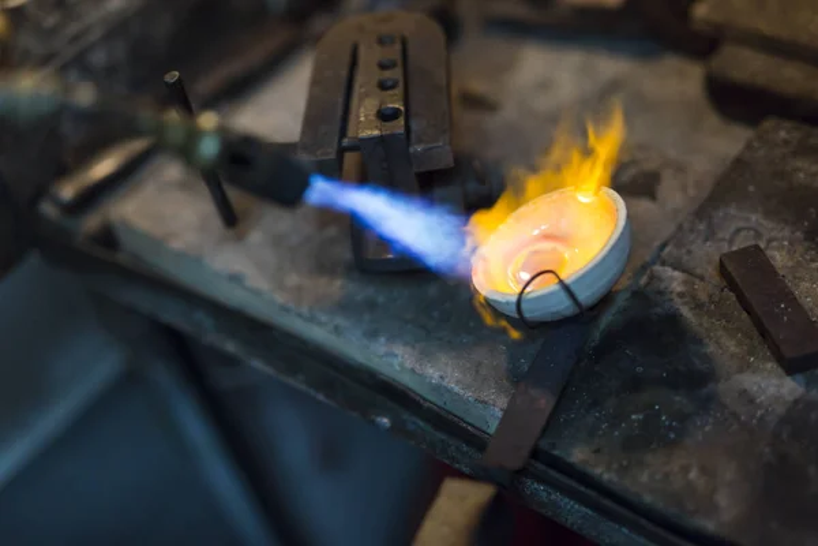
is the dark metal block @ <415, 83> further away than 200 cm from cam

No.

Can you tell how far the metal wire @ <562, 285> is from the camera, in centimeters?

55.7 cm.

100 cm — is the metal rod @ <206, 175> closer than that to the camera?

Yes.

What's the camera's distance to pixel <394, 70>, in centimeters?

61.8 cm.

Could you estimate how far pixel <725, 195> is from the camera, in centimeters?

61.5 cm.

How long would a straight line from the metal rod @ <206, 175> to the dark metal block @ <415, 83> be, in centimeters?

11.3 cm.

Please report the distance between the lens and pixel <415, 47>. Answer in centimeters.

64.0 cm.

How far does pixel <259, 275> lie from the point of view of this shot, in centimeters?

65.1 cm.

